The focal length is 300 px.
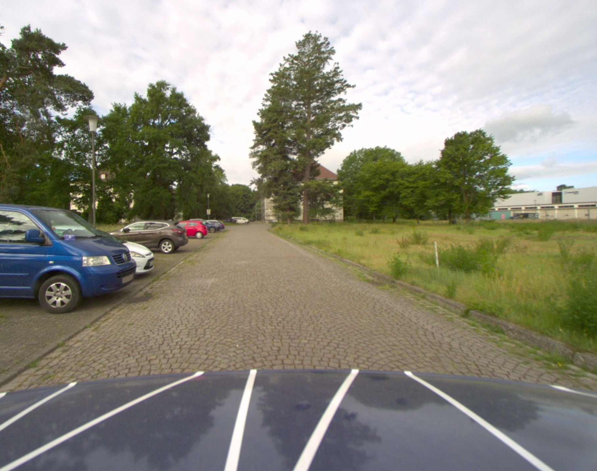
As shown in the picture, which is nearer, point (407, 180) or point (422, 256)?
point (422, 256)

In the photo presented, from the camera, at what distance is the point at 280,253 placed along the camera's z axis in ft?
43.8

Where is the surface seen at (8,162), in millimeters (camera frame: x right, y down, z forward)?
(-26705, -6714, 23752)

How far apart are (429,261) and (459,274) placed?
1796 mm

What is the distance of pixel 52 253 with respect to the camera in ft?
15.1

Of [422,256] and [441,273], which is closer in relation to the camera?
[441,273]

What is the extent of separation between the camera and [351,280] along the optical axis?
8.45 m

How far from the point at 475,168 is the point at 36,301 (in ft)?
133

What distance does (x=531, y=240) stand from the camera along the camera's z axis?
61.8 feet

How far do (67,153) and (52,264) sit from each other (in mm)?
48713

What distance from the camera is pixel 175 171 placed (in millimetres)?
47404

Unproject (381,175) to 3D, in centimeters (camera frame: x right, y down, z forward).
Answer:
(1285, -970, 5039)

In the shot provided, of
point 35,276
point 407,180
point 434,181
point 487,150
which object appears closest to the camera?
point 35,276

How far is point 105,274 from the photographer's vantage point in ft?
16.5

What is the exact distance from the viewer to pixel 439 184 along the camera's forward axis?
42916mm

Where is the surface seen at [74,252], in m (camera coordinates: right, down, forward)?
(-3.98, 0.31, 4.84)

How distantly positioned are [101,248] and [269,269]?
4961 mm

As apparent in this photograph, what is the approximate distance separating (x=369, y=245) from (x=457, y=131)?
29.4 metres

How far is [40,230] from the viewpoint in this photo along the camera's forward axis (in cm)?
481

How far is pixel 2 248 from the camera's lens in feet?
16.0

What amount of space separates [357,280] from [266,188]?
39431 mm

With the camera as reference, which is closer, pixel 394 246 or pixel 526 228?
pixel 394 246

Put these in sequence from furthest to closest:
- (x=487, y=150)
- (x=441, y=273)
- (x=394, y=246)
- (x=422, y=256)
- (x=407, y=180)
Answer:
(x=407, y=180)
(x=487, y=150)
(x=394, y=246)
(x=422, y=256)
(x=441, y=273)
